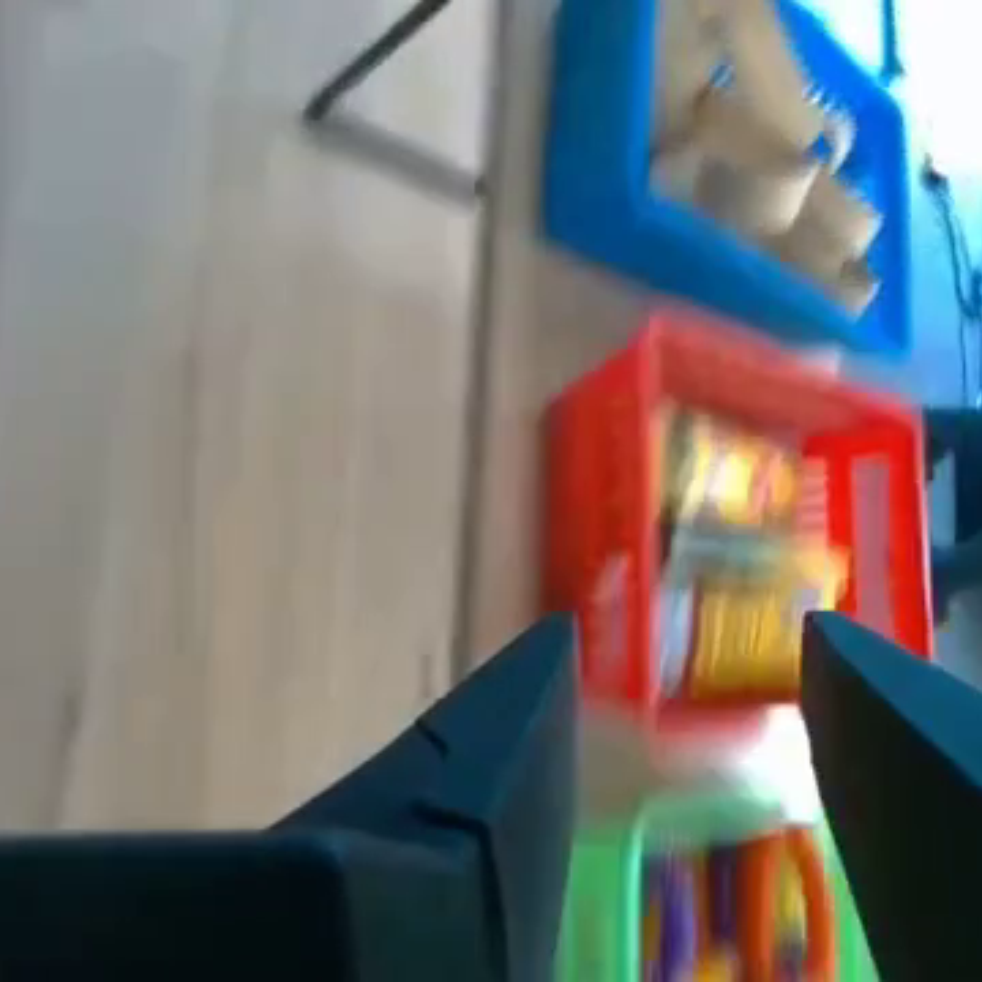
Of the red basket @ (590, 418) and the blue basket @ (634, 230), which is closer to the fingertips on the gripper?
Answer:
The red basket
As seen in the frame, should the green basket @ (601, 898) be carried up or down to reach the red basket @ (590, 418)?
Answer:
Up
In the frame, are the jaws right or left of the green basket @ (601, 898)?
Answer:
Right
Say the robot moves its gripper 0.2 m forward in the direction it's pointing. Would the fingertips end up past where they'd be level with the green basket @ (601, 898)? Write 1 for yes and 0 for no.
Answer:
1
